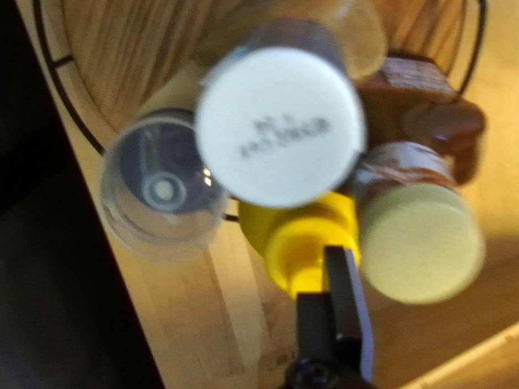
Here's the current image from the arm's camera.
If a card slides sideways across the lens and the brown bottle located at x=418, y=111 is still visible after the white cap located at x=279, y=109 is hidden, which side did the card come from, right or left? left
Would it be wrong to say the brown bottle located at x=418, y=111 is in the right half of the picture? no
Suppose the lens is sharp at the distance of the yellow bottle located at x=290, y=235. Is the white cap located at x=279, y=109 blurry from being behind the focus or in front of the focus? in front of the focus
